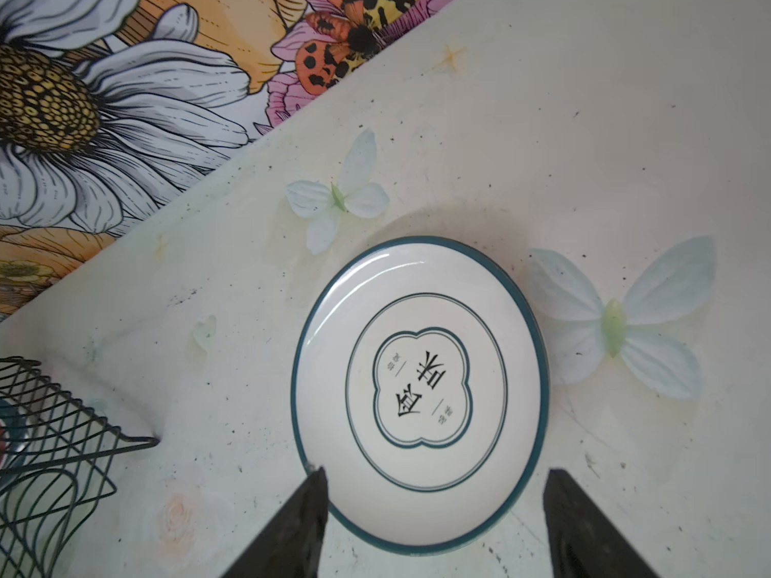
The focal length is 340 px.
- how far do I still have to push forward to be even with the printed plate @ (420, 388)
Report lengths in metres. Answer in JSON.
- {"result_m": 0.116}
